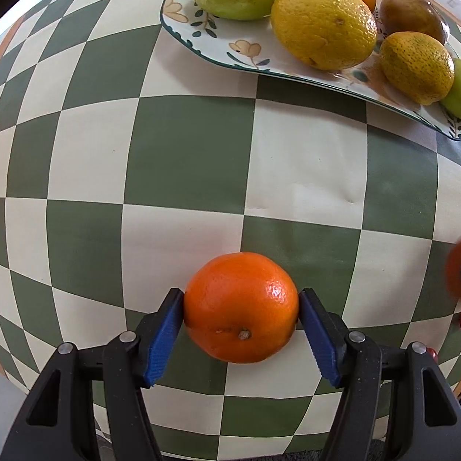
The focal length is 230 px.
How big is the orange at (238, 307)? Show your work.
Physical span: about 5.1 cm
Edges: (183, 307), (298, 307)
Span in pixels = 298 - 183 = 115 px
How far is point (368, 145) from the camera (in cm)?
13.0
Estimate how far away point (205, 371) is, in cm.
15.1
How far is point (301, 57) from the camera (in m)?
0.10
